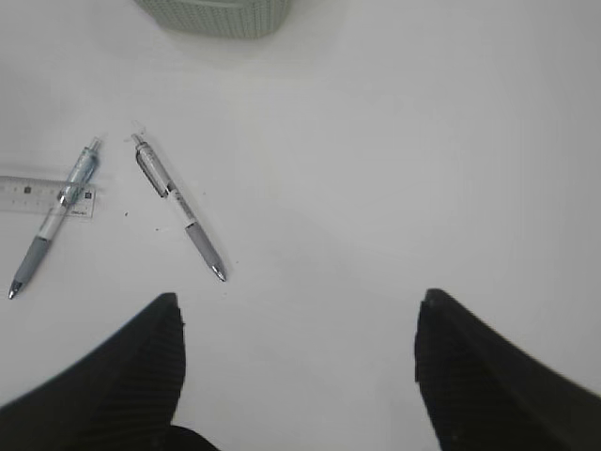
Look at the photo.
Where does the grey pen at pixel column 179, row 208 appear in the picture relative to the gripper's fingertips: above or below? above
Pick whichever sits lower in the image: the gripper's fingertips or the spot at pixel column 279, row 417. the spot at pixel column 279, row 417
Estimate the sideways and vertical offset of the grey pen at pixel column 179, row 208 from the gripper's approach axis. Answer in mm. left by 96; down by 90
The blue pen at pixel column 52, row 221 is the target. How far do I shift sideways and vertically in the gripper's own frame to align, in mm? left by 201; down by 98
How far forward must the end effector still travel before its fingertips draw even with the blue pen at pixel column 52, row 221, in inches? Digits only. 10.1
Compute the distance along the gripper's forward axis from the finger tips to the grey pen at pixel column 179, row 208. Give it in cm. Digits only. 26.2
